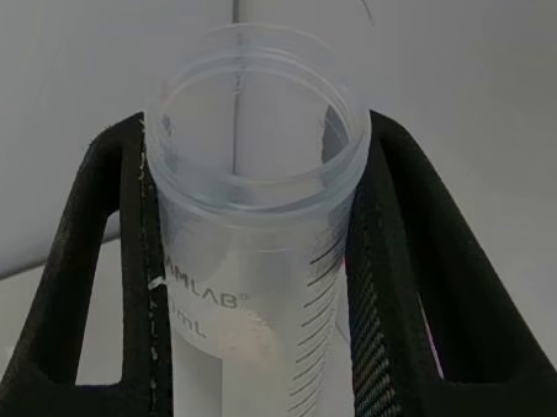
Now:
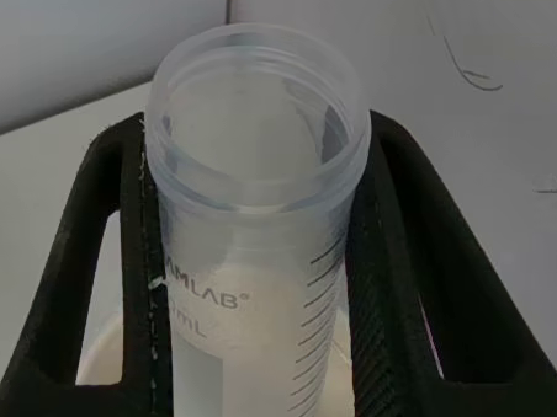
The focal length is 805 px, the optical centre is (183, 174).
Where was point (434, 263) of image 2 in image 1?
on the gripper
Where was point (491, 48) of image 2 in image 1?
hidden
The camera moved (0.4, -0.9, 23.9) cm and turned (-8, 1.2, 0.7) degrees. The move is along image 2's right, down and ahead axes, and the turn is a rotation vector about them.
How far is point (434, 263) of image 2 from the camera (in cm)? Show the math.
Match in image 1: it moves with the camera, so can't triangulate
Depth by eye ≈ 13.7 cm
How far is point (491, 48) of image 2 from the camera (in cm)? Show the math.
Match in image 1: hidden, so can't triangulate
Depth by eye ≈ 21.2 cm
